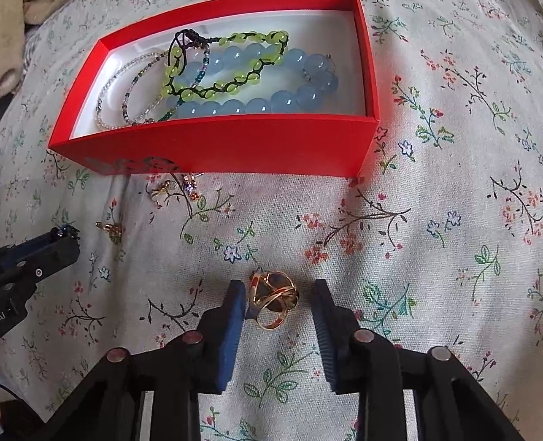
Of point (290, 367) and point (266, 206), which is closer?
point (290, 367)

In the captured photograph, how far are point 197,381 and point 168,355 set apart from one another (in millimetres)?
13

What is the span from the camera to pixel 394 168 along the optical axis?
12.6 centimetres

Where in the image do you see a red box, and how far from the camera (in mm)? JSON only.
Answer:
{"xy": [220, 144], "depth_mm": 111}

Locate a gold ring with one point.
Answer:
(273,300)

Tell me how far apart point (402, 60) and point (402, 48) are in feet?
0.049

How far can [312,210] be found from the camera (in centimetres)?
13.5

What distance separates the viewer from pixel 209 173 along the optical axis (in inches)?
5.91

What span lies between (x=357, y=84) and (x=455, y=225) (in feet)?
0.295

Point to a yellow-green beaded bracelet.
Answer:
(220, 64)

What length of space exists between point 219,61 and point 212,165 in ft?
0.188

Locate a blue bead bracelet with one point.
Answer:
(285, 101)

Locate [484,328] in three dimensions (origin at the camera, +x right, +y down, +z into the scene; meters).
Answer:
(0.119, 0.061, 0.099)

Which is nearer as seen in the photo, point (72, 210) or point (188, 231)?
point (188, 231)

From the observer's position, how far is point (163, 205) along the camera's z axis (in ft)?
0.487

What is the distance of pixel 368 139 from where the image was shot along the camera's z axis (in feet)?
0.304

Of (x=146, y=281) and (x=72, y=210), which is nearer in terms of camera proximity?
(x=146, y=281)

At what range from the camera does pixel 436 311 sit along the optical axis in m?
0.109

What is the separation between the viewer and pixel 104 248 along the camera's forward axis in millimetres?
161

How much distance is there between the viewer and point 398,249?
0.392ft

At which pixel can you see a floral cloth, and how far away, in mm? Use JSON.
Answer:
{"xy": [477, 199], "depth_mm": 114}

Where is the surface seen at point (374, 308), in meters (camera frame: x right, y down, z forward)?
(0.051, 0.044, 0.116)
